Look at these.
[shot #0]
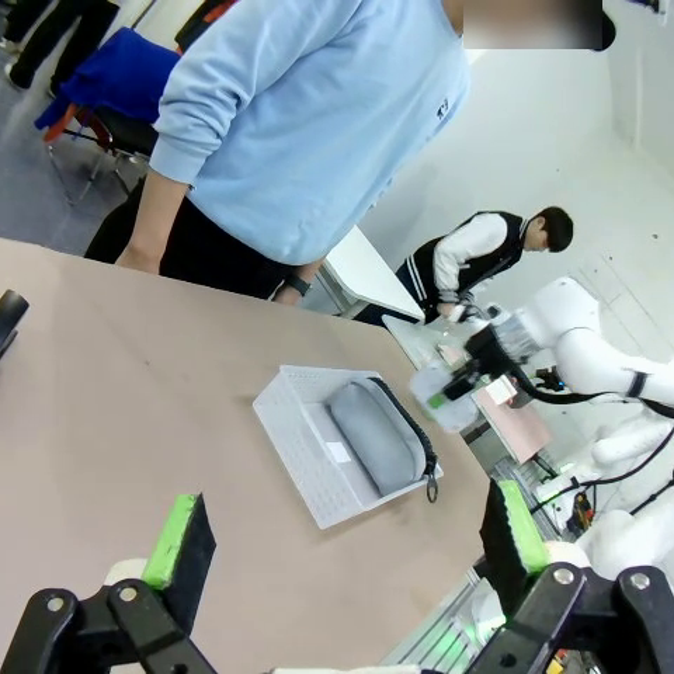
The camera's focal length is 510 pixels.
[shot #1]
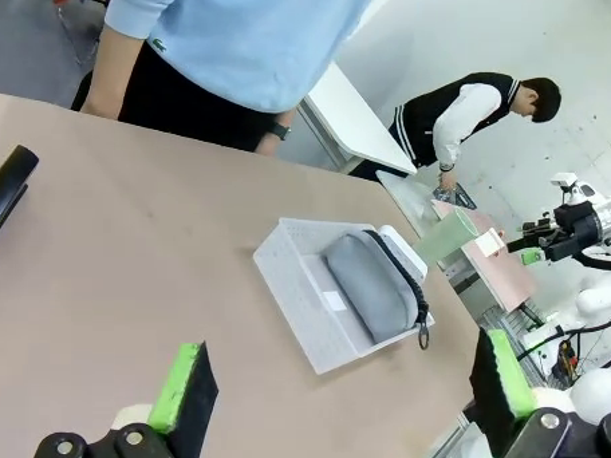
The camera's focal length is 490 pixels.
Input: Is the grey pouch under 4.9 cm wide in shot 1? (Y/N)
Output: N
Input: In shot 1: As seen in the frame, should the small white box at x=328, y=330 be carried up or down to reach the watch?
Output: up
